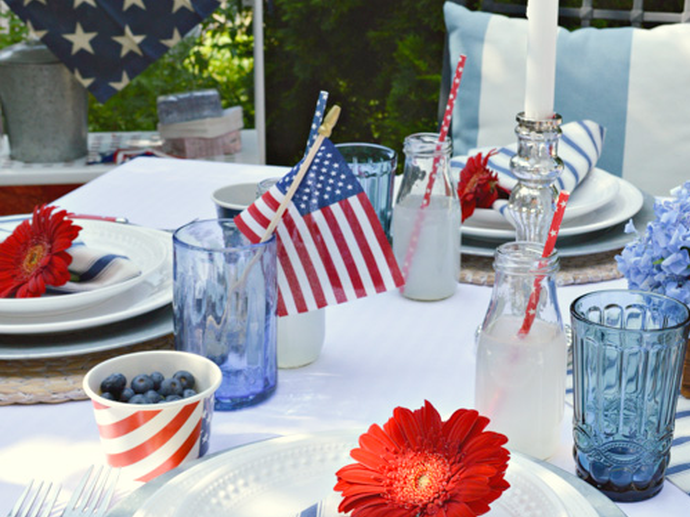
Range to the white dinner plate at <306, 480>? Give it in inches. 41.9 in.
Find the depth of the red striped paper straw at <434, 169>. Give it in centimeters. 144.4 cm.
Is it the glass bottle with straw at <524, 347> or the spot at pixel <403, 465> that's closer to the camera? The spot at pixel <403, 465>.
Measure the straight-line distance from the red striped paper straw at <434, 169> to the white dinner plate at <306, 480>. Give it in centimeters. 44.7 cm.
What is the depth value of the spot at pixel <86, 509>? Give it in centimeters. 106.6 cm.
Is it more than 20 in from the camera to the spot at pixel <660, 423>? Yes.
